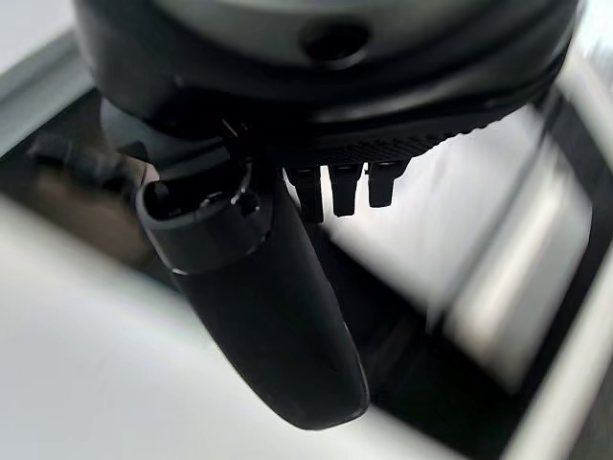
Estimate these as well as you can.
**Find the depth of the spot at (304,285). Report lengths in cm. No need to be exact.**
7 centimetres or so.

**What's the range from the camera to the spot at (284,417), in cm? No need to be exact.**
9 centimetres.

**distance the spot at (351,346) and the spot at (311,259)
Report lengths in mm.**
About 33 millimetres, straight-line.

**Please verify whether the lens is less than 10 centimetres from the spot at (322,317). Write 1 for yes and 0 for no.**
1

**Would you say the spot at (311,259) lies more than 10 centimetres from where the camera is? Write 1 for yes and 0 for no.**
0

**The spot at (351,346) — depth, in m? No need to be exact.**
The camera is 0.09 metres from the spot at (351,346).

